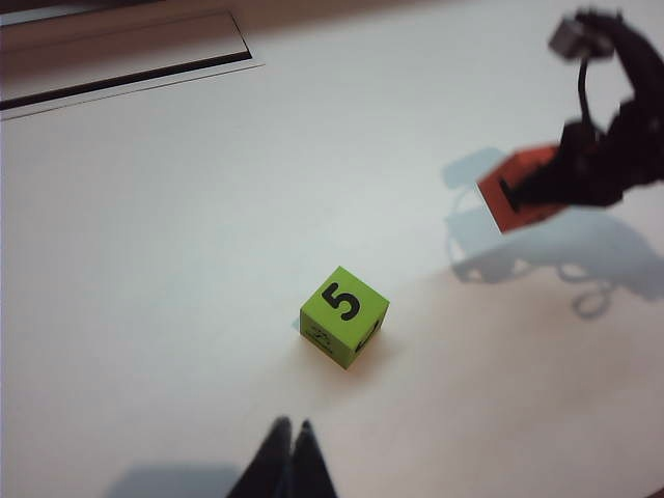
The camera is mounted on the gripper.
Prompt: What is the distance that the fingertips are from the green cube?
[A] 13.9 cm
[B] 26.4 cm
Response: B

